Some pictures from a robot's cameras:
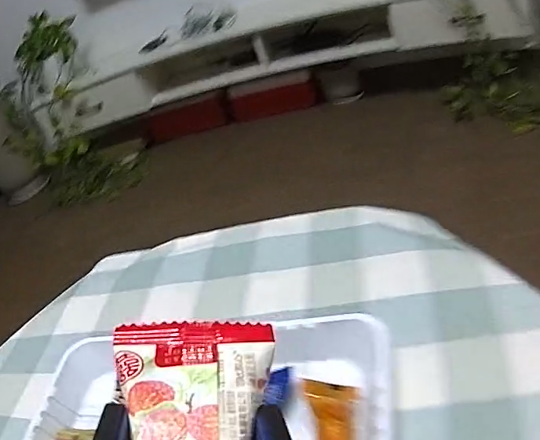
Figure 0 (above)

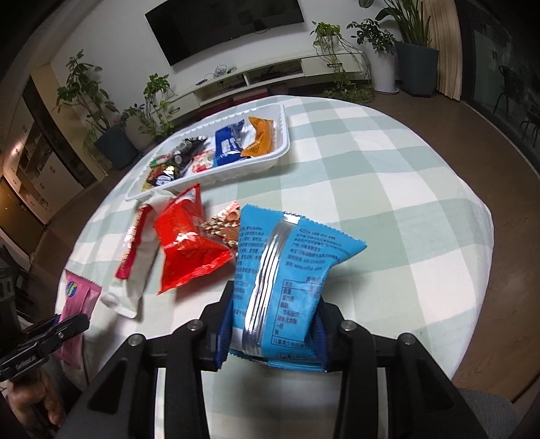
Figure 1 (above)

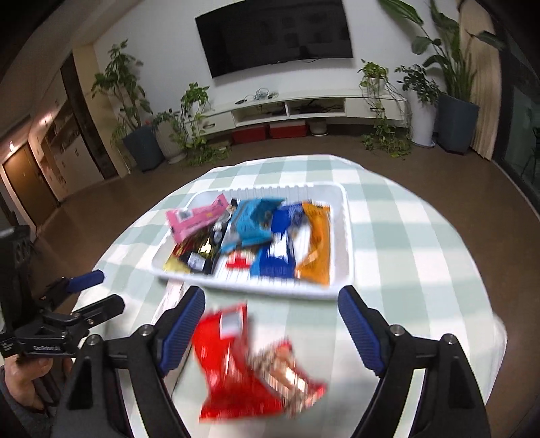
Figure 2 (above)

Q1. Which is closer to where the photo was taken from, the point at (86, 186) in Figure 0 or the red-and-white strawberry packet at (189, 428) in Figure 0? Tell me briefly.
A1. The red-and-white strawberry packet at (189, 428) in Figure 0 is in front.

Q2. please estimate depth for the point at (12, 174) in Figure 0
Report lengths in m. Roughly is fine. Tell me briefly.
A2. About 2.1 m from the camera.

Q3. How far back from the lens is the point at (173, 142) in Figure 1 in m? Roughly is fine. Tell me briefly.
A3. It's roughly 0.4 m from the lens.

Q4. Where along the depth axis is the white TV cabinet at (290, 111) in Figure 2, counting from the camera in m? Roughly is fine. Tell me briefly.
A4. It's roughly 1.7 m from the lens.

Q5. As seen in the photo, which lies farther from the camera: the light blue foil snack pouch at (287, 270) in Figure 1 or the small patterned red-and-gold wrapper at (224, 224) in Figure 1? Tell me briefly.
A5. the small patterned red-and-gold wrapper

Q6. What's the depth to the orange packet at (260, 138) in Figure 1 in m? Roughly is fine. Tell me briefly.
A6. Roughly 0.3 m.

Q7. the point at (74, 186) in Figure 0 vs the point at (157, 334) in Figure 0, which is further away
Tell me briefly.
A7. I think the point at (74, 186) in Figure 0.

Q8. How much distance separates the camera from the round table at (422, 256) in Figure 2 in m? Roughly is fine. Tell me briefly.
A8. Depth: 0.2 m.

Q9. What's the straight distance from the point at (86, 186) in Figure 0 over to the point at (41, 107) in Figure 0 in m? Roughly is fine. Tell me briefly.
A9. approx 0.4 m

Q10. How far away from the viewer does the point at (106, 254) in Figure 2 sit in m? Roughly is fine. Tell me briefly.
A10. The camera is 0.4 m from the point at (106, 254) in Figure 2.

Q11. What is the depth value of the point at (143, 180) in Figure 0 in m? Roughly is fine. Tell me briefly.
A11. Looks like 1.9 m.

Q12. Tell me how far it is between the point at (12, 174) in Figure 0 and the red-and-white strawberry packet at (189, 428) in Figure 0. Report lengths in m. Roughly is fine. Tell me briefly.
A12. About 2.4 m, straight-line.

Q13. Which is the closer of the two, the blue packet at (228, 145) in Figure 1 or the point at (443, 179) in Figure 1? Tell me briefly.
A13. The point at (443, 179) in Figure 1 is nearer the lens.

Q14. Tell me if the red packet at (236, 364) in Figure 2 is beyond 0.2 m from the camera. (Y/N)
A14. N

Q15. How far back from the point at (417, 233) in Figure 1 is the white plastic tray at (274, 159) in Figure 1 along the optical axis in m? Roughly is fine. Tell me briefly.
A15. 0.1 m more distance.

